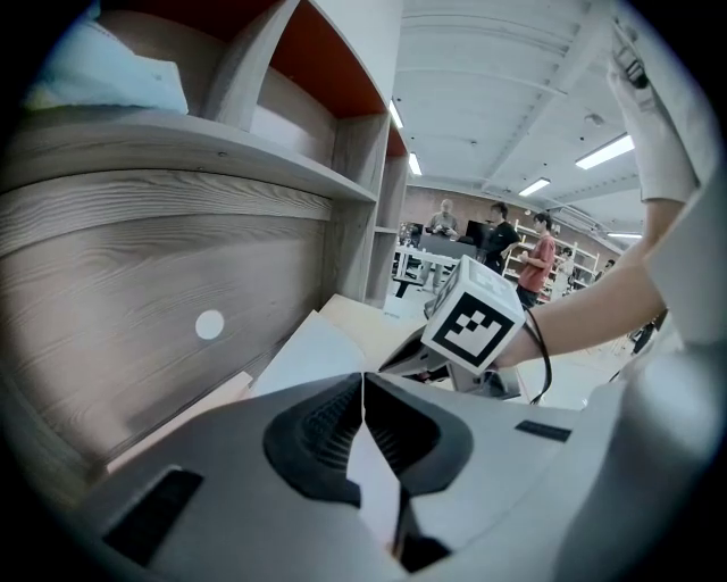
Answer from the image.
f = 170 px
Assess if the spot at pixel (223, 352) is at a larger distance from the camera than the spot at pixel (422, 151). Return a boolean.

False

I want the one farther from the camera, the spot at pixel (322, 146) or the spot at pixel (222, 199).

The spot at pixel (322, 146)

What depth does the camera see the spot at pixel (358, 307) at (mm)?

425 mm

